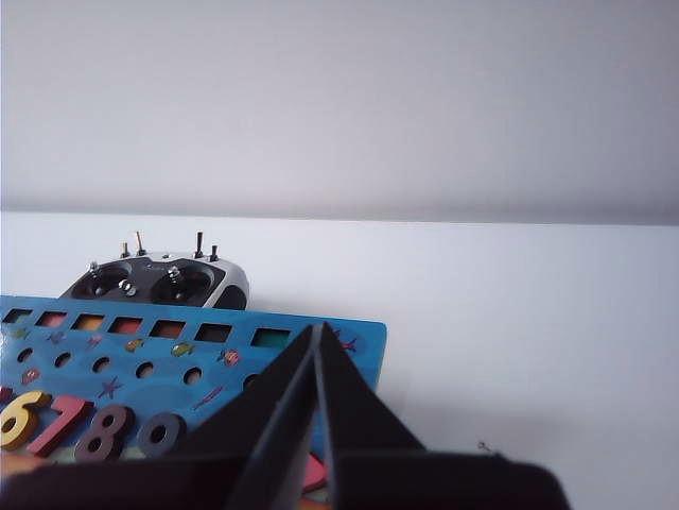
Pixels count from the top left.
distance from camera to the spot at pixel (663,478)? around 27.0 centimeters
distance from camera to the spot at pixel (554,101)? around 48.8 centimeters
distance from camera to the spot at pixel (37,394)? around 33.2 centimeters
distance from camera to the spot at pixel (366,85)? around 54.2 centimeters
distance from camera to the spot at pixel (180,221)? around 70.4 centimeters
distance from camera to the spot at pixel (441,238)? around 53.9 centimeters
